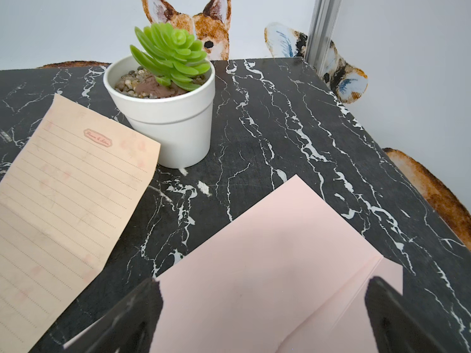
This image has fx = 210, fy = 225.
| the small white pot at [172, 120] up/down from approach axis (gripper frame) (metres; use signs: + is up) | 0.041 |
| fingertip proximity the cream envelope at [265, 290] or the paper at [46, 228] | cream envelope |
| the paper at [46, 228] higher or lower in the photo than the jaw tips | higher |
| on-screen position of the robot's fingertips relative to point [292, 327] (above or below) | above |
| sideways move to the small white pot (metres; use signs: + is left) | 0.077 |
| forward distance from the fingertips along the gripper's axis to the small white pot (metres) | 0.111 |
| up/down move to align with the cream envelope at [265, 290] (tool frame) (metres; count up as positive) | -0.066 |
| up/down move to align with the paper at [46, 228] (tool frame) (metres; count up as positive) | -0.034 |
